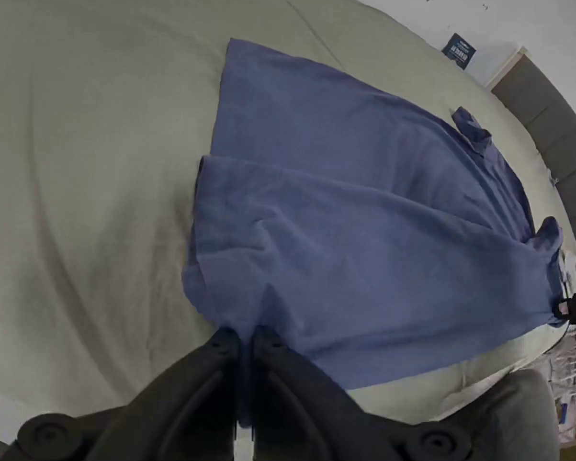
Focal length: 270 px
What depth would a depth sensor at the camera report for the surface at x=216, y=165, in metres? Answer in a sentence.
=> The surface at x=216, y=165 has a depth from the camera of 0.174 metres.
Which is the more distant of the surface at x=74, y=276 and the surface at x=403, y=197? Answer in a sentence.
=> Of the surface at x=74, y=276 and the surface at x=403, y=197, the one farther from the camera is the surface at x=403, y=197.
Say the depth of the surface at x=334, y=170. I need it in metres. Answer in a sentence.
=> The distance between the camera and the surface at x=334, y=170 comes out to 0.229 metres.
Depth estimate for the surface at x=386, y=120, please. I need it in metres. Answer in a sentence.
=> Relative to the camera, the surface at x=386, y=120 sits at a depth of 0.303 metres.
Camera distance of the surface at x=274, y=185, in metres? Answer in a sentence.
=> The z-distance from the camera to the surface at x=274, y=185 is 0.188 metres.
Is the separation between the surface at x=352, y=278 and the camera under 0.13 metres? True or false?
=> False
